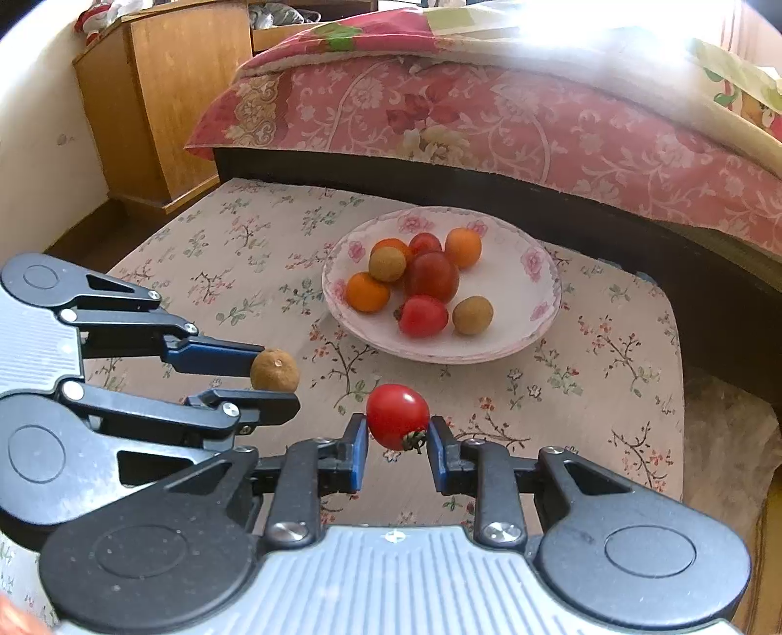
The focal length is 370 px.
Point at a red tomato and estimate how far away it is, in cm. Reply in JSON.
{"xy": [397, 413], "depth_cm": 13.7}
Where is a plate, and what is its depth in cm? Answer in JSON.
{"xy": [517, 274], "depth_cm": 29.1}
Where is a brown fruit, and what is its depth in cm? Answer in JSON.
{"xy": [430, 274], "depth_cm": 25.3}
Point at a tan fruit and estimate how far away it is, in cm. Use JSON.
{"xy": [272, 371], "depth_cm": 16.9}
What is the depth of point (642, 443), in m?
0.20
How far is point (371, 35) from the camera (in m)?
0.27
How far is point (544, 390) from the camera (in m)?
0.23
